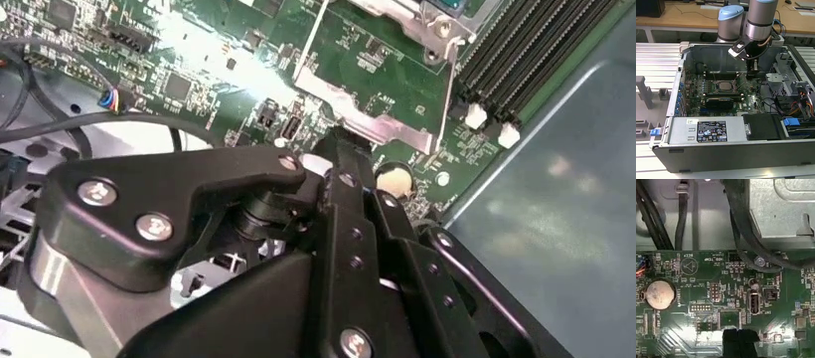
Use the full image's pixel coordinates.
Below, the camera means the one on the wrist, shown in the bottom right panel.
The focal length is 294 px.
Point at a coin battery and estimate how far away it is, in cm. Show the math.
Location: (660, 291)
Edges: (649, 305), (670, 284)
Apparent span = sqrt((670 - 649)^2 + (305 - 284)^2) = 30 px
True span: about 2.0 cm
Depth = focal length * true span / apparent span = 294 * 2.0 / 30 = 19.6 cm
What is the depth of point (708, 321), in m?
0.209
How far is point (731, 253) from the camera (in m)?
0.210
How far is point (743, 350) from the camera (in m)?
0.128
